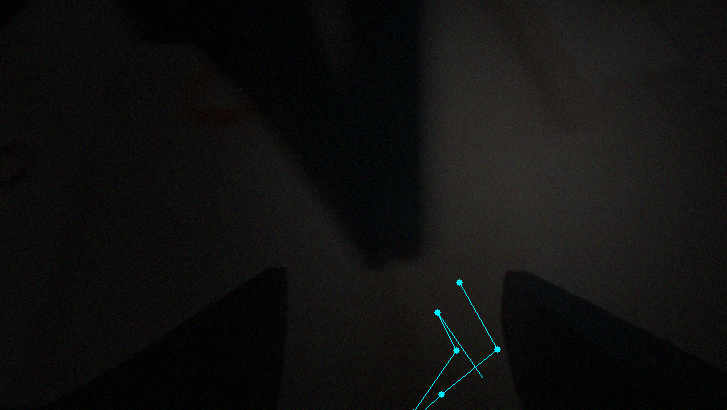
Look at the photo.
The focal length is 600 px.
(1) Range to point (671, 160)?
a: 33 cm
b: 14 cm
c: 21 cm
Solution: c
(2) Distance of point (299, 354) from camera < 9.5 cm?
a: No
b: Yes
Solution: a
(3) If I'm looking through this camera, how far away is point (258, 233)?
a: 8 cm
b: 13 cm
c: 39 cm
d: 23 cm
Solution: d
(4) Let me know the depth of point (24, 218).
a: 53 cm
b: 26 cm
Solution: b
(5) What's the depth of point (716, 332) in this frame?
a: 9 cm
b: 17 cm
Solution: b
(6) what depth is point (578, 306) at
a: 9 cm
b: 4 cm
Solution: a
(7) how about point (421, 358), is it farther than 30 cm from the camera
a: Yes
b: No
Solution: b
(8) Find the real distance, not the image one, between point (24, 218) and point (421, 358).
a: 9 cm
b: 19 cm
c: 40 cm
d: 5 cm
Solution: b
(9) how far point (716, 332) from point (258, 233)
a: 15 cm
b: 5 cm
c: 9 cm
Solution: a
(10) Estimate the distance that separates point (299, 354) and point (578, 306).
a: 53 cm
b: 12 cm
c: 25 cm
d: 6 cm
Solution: b
